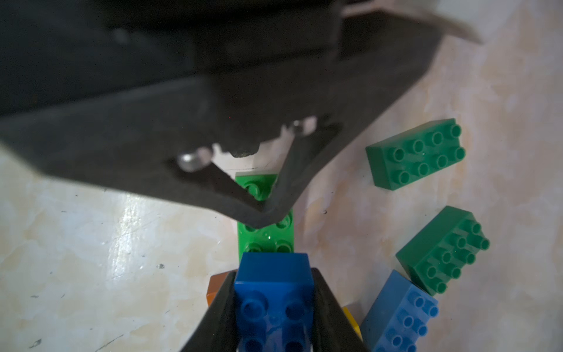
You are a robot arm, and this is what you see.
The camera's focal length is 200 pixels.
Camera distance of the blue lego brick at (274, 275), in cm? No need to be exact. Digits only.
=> 8
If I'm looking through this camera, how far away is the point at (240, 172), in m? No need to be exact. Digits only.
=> 0.14
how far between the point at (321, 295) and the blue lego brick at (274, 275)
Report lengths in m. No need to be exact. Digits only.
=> 0.02
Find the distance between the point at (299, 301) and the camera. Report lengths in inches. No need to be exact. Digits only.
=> 3
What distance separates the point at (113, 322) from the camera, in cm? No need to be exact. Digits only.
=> 13
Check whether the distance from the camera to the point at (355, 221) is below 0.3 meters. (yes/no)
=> yes
